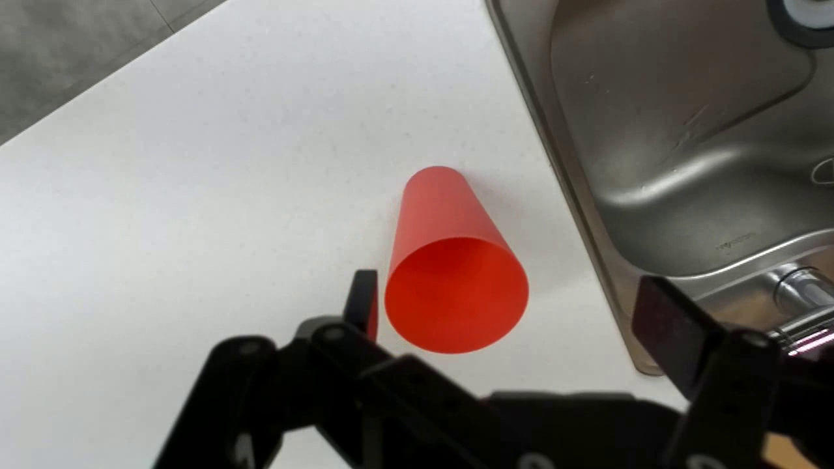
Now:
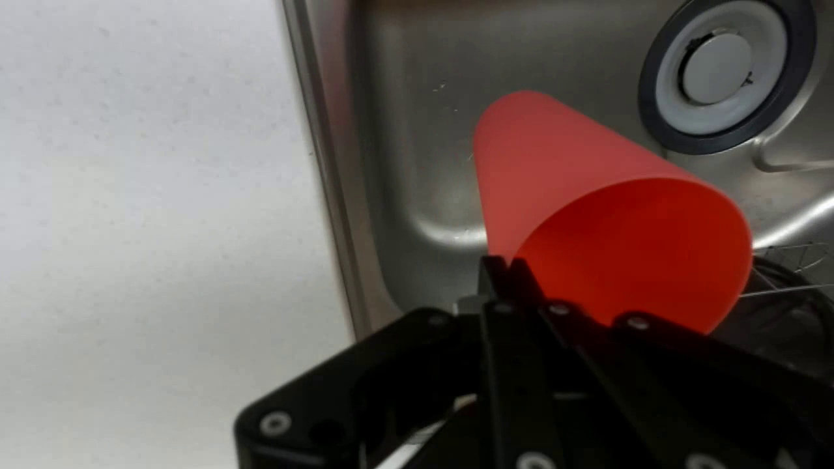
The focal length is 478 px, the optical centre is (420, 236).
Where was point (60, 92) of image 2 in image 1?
[385, 185]
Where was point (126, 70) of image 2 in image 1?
[424, 155]
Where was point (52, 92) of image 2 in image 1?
[381, 186]
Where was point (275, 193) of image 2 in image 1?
[532, 202]
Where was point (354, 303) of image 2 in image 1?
[599, 267]
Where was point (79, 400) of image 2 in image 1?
hidden
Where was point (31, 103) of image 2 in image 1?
[369, 198]
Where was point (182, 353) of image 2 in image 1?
hidden
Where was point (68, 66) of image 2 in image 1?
[389, 166]
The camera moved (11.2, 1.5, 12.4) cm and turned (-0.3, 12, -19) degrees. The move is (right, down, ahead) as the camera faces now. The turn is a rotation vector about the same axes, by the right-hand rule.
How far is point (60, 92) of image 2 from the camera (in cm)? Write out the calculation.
Match in image 1: (385, 185)
Lens distortion: small
With the camera's turn undone = (385, 185) rotated by (0.3, -12, 19) degrees = (303, 155)
Parallax in x = 303 - 60 = 243 px
Pixels from centre = 303 - 420 = -117 px
Depth = (focal length * move right - pixels from centre * move ahead) / parallax = (478 * 11.2 - (-117) * 12.4) / 243 = (5353.6 - (-1450.8)) / 243 = 6804.4 / 243 = 28.0 cm
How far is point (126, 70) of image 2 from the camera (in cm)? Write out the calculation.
Match in image 1: (424, 155)
Lens distortion: small
With the camera's turn undone = (424, 155) rotated by (0.3, -12, 19) degrees = (352, 140)
Parallax in x = 352 - 126 = 226 px
Pixels from centre = 352 - 420 = -68 px
Depth = (focal length * move right - pixels from centre * move ahead) / parallax = (478 * 11.2 - (-68) * 12.4) / 226 = (5353.6 - (-843.2)) / 226 = 6196.8 / 226 = 27.4 cm
